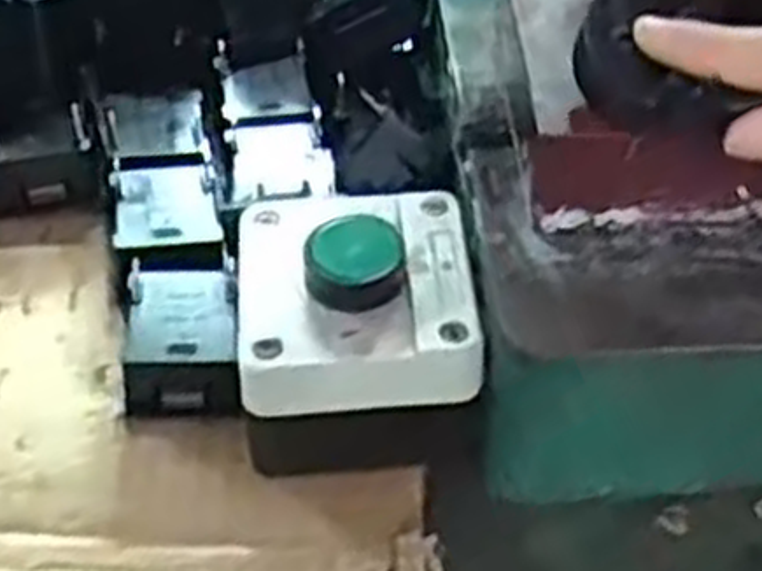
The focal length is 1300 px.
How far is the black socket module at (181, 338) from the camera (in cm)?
40.1
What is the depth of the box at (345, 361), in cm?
38.4
